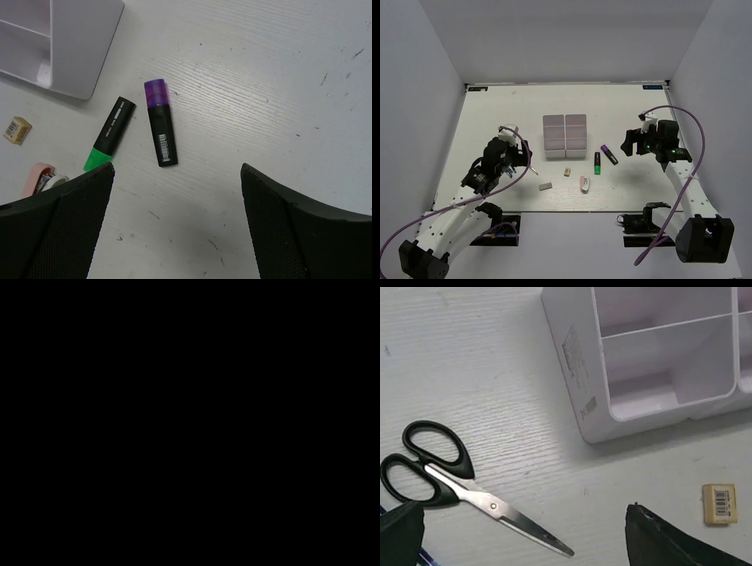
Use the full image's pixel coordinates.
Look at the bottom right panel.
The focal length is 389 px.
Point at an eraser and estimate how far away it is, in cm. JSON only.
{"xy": [718, 502], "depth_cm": 31.1}
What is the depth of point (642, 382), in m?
0.328
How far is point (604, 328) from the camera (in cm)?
32.5
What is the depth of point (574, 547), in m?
0.300
